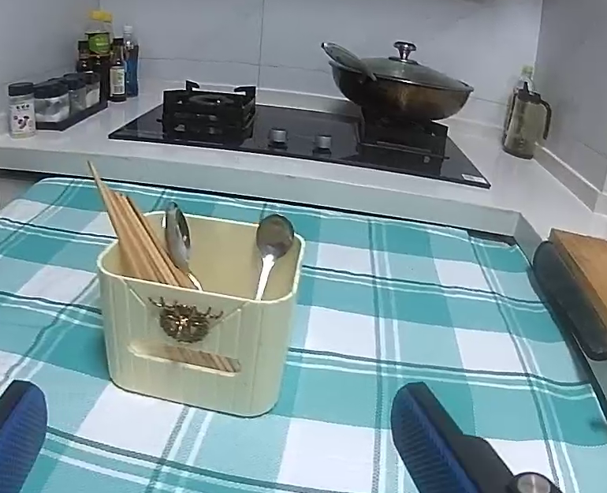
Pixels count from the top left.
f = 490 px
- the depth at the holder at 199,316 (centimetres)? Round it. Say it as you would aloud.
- Thirty-six centimetres.
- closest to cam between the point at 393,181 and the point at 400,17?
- The point at 393,181.
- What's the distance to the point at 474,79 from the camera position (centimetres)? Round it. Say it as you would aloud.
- One hundred twenty-five centimetres.
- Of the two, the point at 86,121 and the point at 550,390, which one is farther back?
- The point at 86,121.
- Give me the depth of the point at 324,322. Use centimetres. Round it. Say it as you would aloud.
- Fifty-five centimetres.
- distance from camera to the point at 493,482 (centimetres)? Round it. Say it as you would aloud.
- Nine centimetres.
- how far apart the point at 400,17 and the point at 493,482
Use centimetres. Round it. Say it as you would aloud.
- One hundred thirty-one centimetres.
